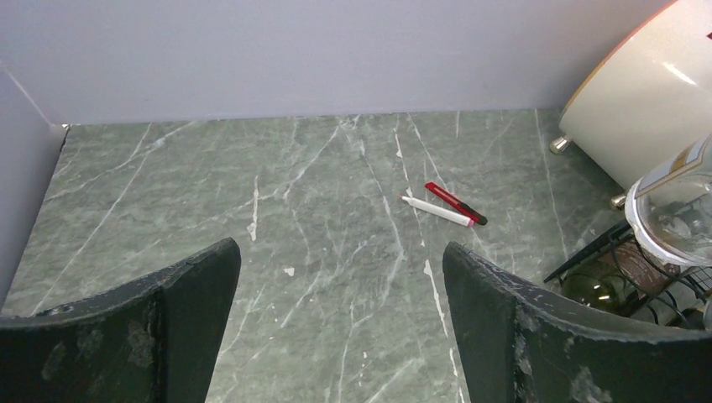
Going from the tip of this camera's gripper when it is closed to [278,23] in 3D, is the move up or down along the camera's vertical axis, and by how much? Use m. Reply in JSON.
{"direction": "up", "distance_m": 0.256}

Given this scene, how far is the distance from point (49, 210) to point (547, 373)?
600 millimetres

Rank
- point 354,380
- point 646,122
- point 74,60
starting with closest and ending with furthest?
point 354,380 → point 646,122 → point 74,60

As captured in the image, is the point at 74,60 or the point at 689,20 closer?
the point at 689,20

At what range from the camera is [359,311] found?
43.8 centimetres

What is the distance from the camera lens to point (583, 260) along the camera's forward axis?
0.465 m

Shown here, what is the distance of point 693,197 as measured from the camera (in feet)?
0.971

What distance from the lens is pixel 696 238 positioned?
0.966 ft

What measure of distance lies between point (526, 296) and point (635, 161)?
19.86 inches

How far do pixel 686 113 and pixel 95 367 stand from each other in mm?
554

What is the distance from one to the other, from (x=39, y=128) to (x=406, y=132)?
561 millimetres

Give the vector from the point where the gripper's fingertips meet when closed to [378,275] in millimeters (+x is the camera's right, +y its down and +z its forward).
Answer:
(36, 75, 315)

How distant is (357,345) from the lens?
0.417 metres

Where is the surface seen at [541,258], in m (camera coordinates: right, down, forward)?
(0.256, 0.075, 0.497)

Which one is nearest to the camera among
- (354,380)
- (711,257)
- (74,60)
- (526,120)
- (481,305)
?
(481,305)

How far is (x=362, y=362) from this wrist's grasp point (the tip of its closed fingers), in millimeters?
305

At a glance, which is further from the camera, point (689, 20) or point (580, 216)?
point (580, 216)

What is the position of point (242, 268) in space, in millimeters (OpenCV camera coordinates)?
(-142, 81, 454)

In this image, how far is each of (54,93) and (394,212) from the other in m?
0.520

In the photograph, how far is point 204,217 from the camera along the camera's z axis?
1.595 feet

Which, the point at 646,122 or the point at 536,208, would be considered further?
the point at 536,208

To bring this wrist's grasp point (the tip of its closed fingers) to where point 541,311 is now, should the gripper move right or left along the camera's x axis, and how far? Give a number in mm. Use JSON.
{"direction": "right", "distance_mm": 46}

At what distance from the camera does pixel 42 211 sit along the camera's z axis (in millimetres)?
473

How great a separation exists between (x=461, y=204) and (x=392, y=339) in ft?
0.710

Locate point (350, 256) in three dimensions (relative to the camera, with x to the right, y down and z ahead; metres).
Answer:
(-0.006, 0.069, 0.475)

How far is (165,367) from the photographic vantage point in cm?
9.1

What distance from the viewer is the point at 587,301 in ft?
1.321
